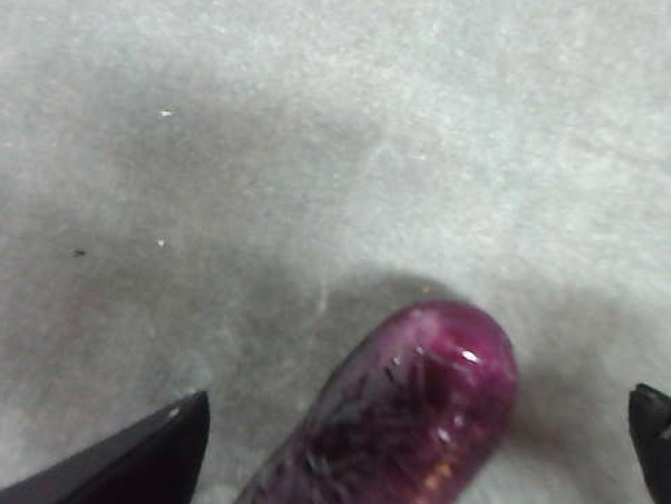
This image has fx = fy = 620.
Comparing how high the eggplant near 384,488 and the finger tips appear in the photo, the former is lower.
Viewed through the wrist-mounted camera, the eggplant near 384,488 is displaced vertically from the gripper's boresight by 0.025m down.
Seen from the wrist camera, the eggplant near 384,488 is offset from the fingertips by 0.009m to the left.
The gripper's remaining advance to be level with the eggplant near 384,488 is 0.006m.
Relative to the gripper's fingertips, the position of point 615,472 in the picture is lower.
